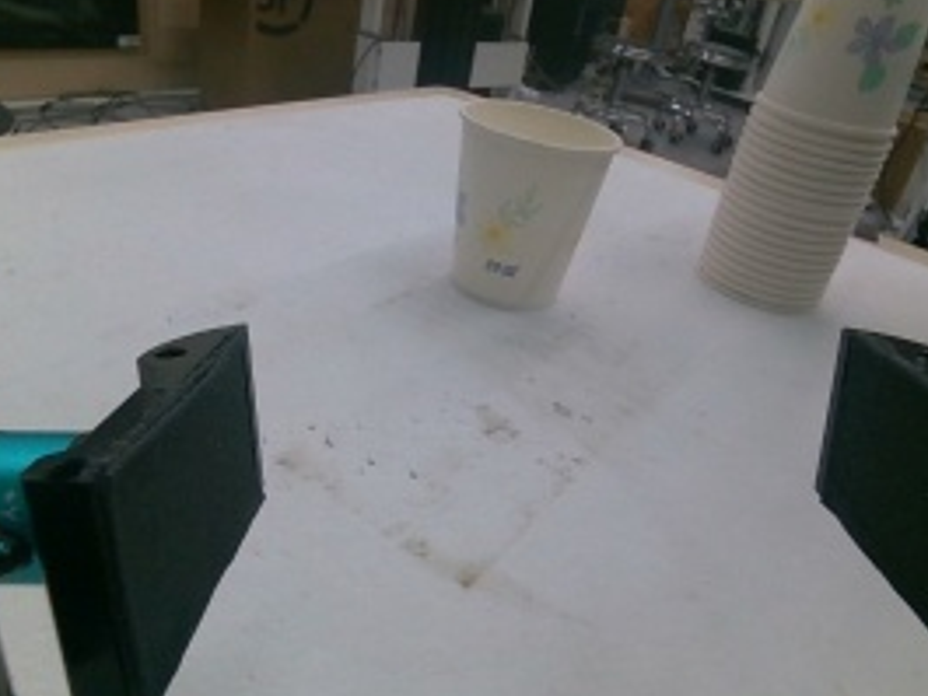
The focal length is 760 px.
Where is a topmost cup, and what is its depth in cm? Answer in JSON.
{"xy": [842, 75], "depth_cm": 35.8}
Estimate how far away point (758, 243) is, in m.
0.402
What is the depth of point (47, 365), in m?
0.259
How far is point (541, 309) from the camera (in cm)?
36.4
